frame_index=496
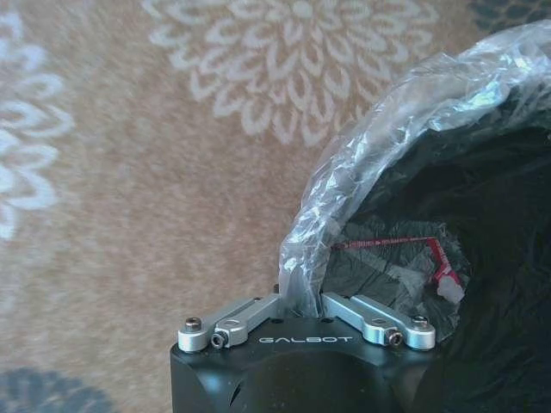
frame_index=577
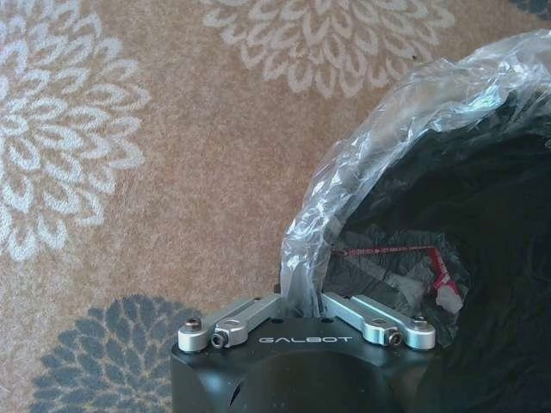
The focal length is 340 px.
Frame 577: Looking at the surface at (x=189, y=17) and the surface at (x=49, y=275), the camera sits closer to the surface at (x=49, y=275).
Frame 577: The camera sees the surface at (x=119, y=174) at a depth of 49.2 centimeters.
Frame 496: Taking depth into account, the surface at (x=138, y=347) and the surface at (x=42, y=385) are 10.8 centimeters apart.
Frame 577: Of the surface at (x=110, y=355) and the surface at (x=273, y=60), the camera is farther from the surface at (x=273, y=60).
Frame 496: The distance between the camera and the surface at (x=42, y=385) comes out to 37.9 centimeters.
